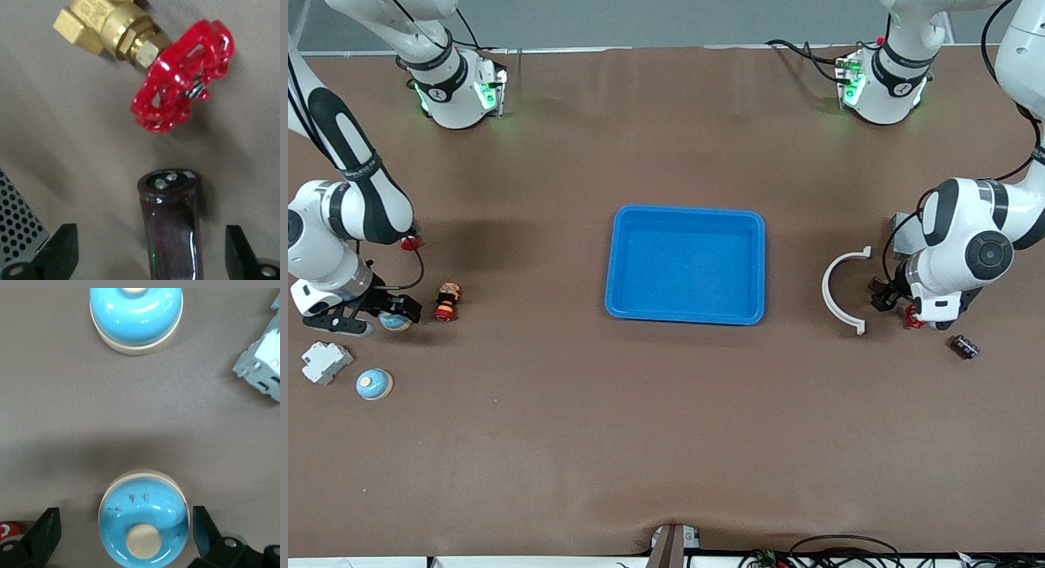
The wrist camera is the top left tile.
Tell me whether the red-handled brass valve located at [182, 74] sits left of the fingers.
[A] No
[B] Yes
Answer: [A] No
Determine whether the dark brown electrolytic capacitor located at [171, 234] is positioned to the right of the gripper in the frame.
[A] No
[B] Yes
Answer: [B] Yes
